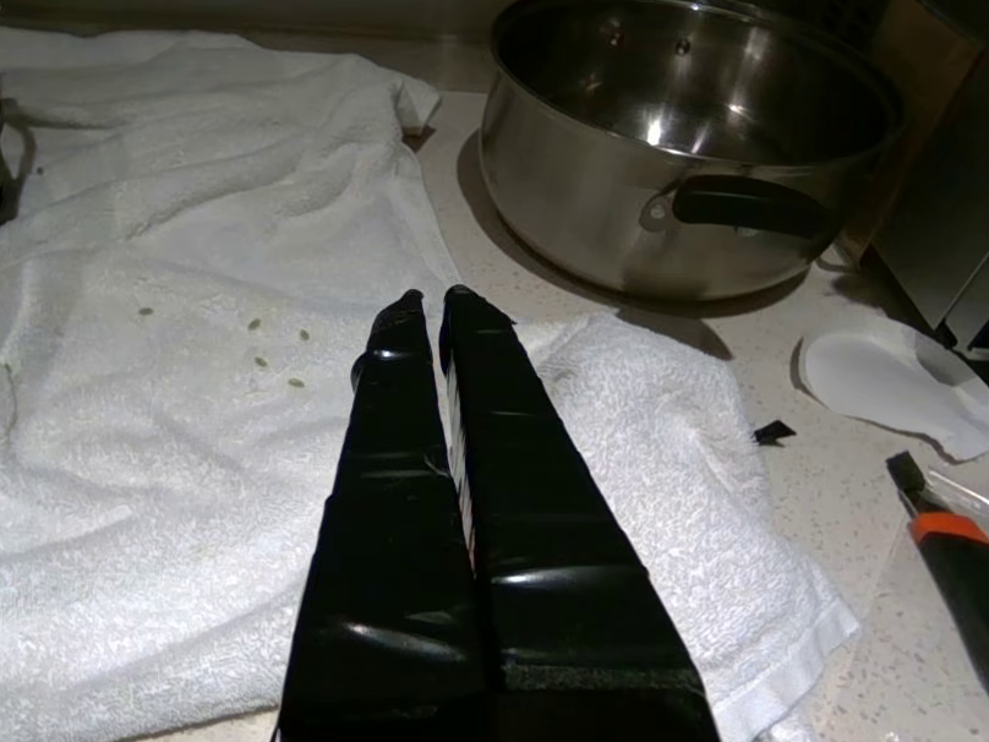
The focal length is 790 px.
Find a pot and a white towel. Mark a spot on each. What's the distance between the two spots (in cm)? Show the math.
Pot: at (693, 124), depth ≈ 57.7 cm
White towel: at (23, 605), depth ≈ 31.3 cm
Difference in the image plane ≈ 45.6 cm
Depth difference = 57.7 - 31.3 = 26.4 cm
Total distance = √(difference in the image plane² + depth difference²) = √(45.6² + 26.4²) = 52.7 cm
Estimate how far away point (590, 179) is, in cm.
43.5
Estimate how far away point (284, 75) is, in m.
0.615
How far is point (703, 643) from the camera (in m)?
0.264
